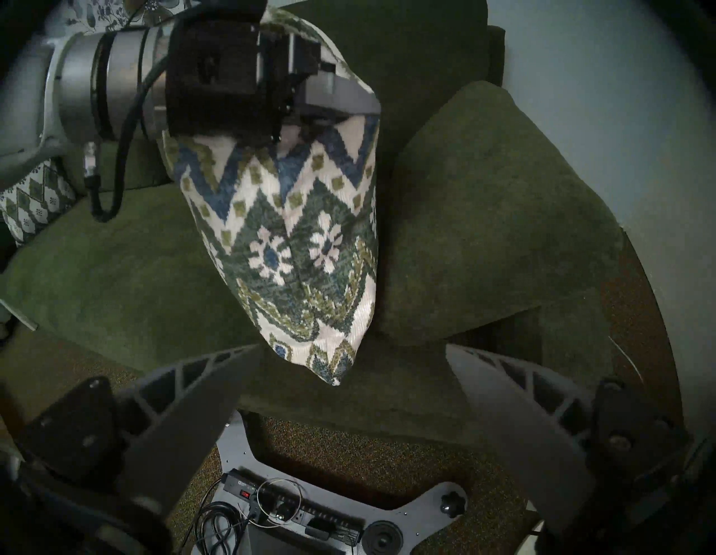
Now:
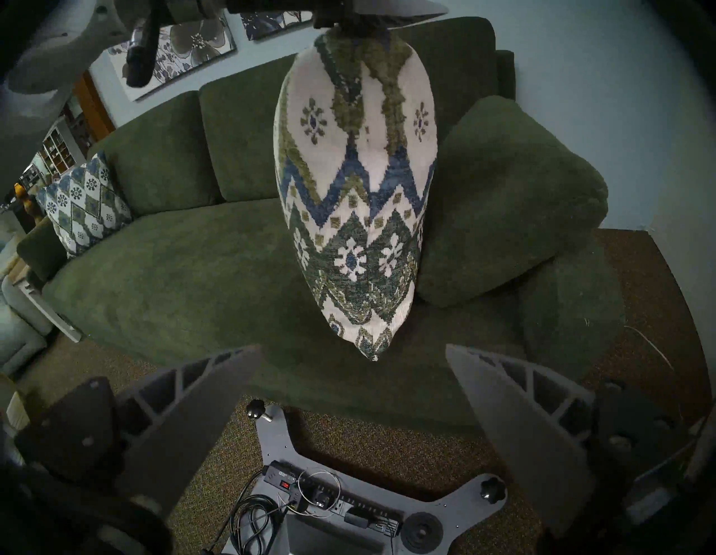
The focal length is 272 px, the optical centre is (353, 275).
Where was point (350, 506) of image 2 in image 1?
[311, 516]
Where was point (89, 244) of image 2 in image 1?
[35, 231]
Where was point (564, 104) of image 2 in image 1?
[553, 91]
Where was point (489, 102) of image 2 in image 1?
[478, 91]
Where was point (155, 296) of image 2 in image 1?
[91, 303]
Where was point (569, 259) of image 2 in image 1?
[557, 306]
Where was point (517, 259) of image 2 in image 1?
[500, 311]
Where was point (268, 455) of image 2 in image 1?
[226, 462]
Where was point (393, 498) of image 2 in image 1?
[354, 506]
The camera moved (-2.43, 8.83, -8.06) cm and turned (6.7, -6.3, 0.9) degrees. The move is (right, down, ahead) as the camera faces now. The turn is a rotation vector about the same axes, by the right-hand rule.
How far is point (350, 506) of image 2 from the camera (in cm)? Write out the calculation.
Same point in image 1: (311, 516)
Lens distortion: too large to triangulate
Depth ≈ 59.3 cm
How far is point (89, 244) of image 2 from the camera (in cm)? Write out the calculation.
Same point in image 1: (35, 231)
Lens distortion: too large to triangulate
Depth ≈ 110.4 cm
